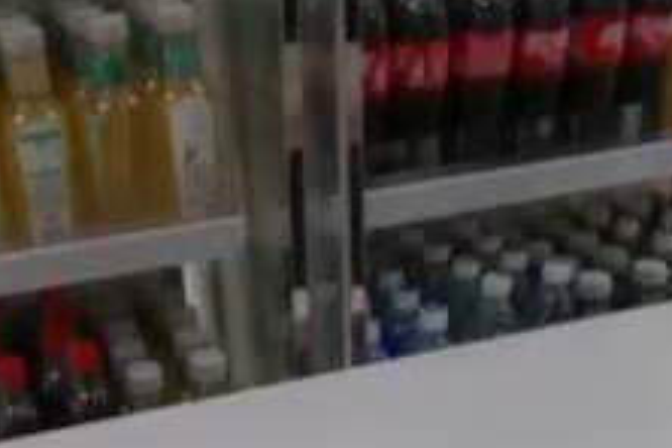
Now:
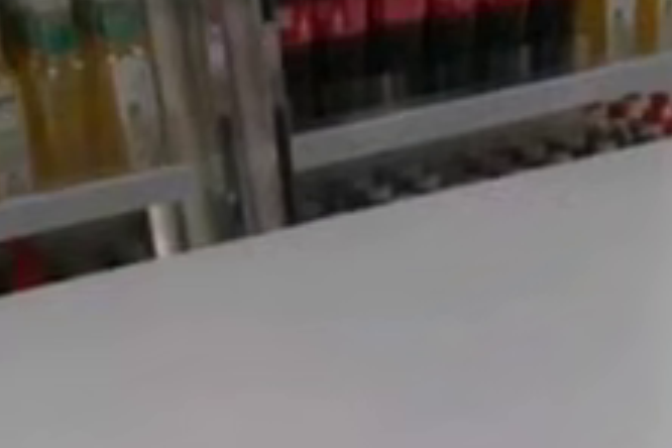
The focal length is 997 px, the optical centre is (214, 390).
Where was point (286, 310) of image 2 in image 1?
out of view
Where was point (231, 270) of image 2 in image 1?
[371, 413]
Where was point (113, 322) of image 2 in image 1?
out of view
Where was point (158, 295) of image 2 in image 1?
[285, 442]
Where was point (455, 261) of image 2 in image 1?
[657, 427]
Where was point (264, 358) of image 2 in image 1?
out of view
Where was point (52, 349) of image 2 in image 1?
out of view
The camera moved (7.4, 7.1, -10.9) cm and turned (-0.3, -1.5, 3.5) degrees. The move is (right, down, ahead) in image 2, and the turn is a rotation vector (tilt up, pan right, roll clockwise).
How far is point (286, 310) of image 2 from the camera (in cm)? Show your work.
Match in image 1: out of view, so can't triangulate
Estimated depth ≈ 50.3 cm
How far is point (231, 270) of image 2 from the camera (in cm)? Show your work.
Match in image 1: (371, 413)
Lens distortion: small
Without the rotation = (371, 413) rotated by (0.3, 1.5, -3.5) degrees = (399, 397)
Parallax in x = 399 − 231 = 168 px
Pixels from centre = 399 − 214 = 185 px
Depth = (focal length × move right − pixels from centre × move ahead) ÷ parallax = (997 × 7.4 − 185 × (-10.9)) ÷ 168 = (7377.8 − (-2016.5)) ÷ 168 = 9394.3 ÷ 168 = 55.9 cm
